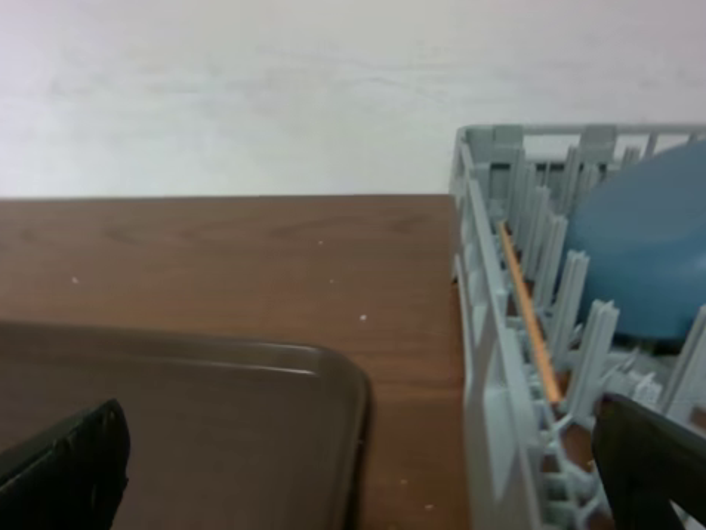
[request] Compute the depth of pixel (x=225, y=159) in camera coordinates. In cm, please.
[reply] 61.8
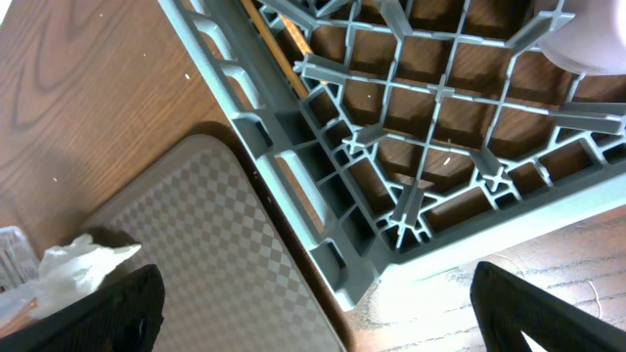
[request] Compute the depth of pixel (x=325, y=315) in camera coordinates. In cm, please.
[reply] 32.0
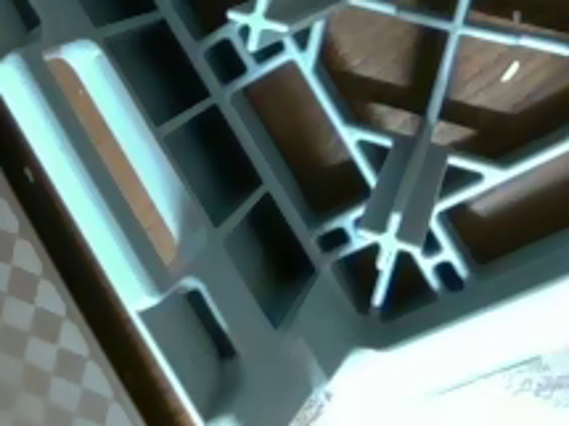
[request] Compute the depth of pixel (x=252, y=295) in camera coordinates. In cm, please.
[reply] 24.0
